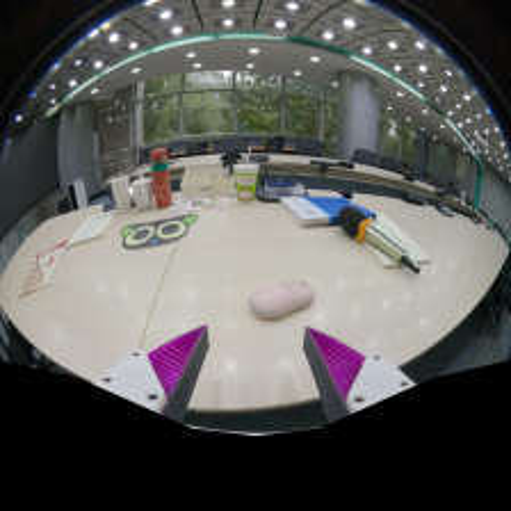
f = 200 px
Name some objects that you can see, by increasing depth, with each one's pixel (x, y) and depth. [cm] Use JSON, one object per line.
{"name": "pink computer mouse", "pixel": [274, 299], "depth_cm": 28.0}
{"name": "black and silver microphone", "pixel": [361, 226], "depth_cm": 44.7}
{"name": "cat face mouse pad", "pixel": [163, 231], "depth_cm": 50.4}
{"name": "white paper", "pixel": [94, 226], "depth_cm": 53.2}
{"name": "red bottle", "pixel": [158, 158], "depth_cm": 56.7}
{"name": "blue and white book", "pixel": [309, 211], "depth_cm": 57.4}
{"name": "white mug", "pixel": [119, 185], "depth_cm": 58.3}
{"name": "white mug", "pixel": [142, 188], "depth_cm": 60.4}
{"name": "white paper", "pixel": [211, 201], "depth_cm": 70.1}
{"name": "black office chair", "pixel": [274, 144], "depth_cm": 267.8}
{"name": "black office chair", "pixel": [311, 147], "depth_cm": 286.9}
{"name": "black office chair", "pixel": [363, 156], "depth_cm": 292.6}
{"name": "black office chair", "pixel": [384, 163], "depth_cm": 331.8}

